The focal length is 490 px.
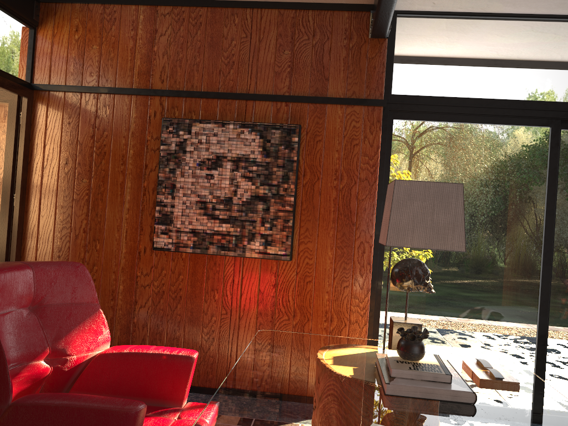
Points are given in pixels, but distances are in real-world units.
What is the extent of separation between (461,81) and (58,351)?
275 centimetres

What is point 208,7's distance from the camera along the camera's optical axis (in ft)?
10.7

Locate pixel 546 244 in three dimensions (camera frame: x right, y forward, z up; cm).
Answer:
(165, 309, -20)

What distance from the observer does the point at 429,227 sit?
6.48 feet

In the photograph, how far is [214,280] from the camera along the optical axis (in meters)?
3.22

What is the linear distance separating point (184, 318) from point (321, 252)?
1003 mm

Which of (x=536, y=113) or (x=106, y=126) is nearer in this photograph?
(x=536, y=113)

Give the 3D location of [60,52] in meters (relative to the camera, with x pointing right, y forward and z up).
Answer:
(-1.52, 3.36, 1.10)

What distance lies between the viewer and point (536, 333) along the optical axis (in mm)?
3091

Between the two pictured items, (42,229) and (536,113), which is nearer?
(536,113)

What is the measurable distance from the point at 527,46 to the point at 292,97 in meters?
1.53

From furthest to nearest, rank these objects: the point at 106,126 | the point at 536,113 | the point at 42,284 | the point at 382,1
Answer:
1. the point at 106,126
2. the point at 536,113
3. the point at 382,1
4. the point at 42,284

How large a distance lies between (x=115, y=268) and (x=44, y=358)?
159 centimetres

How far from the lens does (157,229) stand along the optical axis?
3211 mm

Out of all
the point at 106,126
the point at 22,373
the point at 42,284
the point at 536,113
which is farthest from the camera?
the point at 106,126

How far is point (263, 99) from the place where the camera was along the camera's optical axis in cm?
319

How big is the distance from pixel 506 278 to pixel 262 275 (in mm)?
1554

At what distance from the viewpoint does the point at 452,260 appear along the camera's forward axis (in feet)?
10.3

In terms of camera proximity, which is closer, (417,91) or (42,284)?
(42,284)

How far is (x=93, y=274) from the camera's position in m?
3.30

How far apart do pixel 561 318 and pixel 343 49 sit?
2.20 meters

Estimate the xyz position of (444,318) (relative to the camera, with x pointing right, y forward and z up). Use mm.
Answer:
(1024, 3148, -676)

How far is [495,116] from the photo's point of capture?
3135 mm
